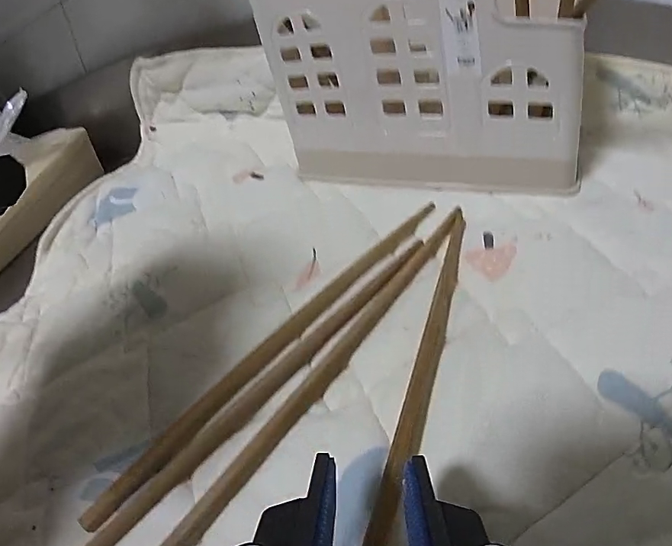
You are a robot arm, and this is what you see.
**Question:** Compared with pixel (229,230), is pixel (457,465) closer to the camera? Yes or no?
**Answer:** Yes

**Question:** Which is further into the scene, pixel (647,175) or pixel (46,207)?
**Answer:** Pixel (46,207)

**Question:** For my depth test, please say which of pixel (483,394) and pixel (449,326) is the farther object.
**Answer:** Pixel (449,326)

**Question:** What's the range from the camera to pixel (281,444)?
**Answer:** Approximately 16.4 cm

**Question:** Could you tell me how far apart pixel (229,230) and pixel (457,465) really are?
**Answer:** Approximately 20.8 cm

